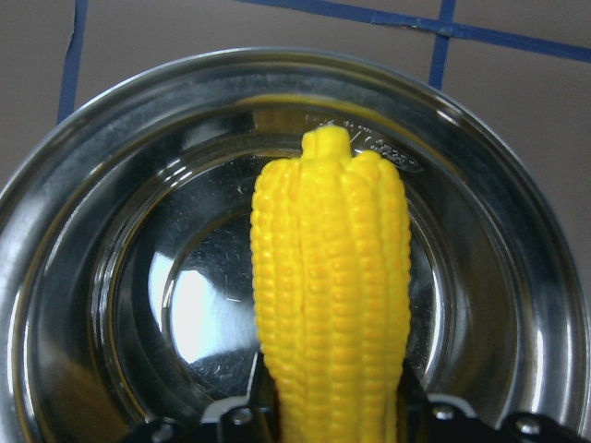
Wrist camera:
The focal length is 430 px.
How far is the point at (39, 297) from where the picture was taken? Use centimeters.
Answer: 17.4 cm.
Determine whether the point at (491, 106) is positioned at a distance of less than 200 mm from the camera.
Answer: No.
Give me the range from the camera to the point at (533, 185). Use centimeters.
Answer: 16.8 cm.
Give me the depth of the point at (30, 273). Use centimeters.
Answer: 16.6 cm.
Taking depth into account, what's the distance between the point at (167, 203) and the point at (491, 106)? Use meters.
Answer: 0.227 m.
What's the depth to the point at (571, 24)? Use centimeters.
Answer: 29.9 cm.
